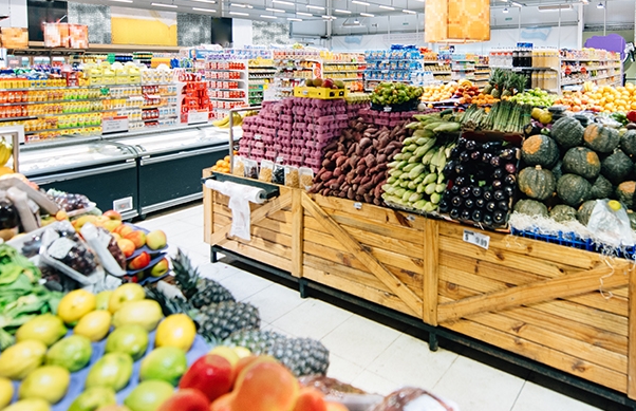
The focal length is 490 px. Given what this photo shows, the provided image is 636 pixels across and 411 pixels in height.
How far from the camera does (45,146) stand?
6.19 m

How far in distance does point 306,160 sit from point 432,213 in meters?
1.38

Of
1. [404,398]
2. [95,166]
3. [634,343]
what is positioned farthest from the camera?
[95,166]

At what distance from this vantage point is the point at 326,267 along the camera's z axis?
406cm

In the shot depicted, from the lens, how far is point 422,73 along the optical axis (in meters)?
13.7

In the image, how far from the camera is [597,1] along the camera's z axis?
23.5 m

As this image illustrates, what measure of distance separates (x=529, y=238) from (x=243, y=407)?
246 cm

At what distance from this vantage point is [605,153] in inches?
117

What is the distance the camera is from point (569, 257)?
9.14 ft

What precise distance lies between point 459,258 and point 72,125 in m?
7.04

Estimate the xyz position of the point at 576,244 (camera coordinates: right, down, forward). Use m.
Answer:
(1.47, 0.22, 2.80)

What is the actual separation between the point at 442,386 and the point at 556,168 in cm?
154

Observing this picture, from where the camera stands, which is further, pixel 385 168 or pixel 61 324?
pixel 385 168

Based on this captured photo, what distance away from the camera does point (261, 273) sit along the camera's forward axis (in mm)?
4814

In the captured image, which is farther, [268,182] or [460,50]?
[460,50]

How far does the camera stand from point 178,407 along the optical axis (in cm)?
97

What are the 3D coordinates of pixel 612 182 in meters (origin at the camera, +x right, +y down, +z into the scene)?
(1.78, -0.14, 2.97)

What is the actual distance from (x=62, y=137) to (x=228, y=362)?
6537 millimetres

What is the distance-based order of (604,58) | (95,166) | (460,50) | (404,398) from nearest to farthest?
1. (404,398)
2. (95,166)
3. (604,58)
4. (460,50)

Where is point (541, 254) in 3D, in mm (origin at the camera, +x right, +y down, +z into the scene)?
(1312, 285, 2892)

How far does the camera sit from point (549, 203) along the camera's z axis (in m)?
3.12

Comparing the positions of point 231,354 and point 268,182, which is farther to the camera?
point 268,182

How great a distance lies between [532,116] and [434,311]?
1.54 meters
